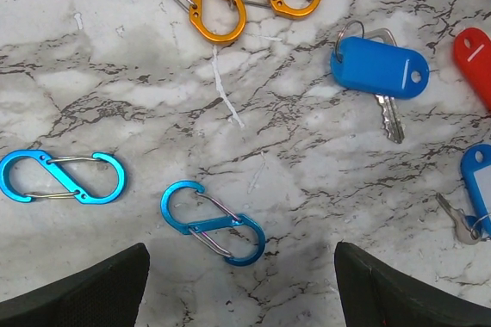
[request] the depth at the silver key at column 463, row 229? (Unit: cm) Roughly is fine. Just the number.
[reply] 17
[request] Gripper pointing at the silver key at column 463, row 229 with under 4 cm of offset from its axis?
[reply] no
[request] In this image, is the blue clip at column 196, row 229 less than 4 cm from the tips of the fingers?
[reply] yes
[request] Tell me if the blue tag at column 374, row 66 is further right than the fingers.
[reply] yes
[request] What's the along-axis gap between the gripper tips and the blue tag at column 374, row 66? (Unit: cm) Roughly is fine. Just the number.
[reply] 6
